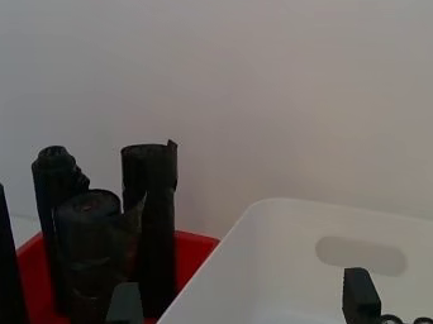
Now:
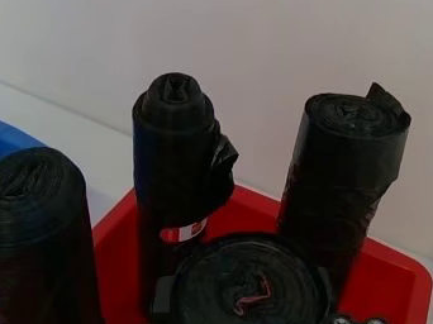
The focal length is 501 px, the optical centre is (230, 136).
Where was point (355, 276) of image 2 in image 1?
[184, 258]
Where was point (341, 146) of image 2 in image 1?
[137, 163]
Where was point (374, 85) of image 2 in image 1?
[169, 141]
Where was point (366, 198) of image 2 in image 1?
[159, 190]
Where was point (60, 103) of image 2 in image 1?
out of view
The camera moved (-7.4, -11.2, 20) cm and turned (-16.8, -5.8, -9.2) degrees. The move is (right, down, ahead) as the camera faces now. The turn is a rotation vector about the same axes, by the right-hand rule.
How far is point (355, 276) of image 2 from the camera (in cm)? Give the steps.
Same point in image 1: (184, 258)
Lens distortion: small
Corrected for the turn = (184, 258) rotated by (16.8, 5.8, 9.2) degrees = (229, 104)
Parallax in y = 104 - 276 = -172 px
Pixels from centre = 104 - 136 = -32 px
Depth = (focal length * move down - pixels from centre * move ahead) / parallax = (501 * (-11.2) - (-32) * 20) / (-172) = (-5611.2 - (-640)) / (-172) = -4971.2 / (-172) = 28.9 cm
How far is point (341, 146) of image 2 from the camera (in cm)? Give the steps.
Same point in image 1: (137, 163)
Lens distortion: small
Corrected for the turn = (137, 163) rotated by (16.8, 5.8, 9.2) degrees = (196, 3)
Parallax in x = 196 - 341 = -145 px
Pixels from centre = 196 - 230 = -34 px
Depth = (focal length * move right - pixels from centre * move ahead) / parallax = (501 * (-7.4) - (-34) * 20) / (-145) = (-3707.4 - (-680)) / (-145) = -3027.4 / (-145) = 20.9 cm
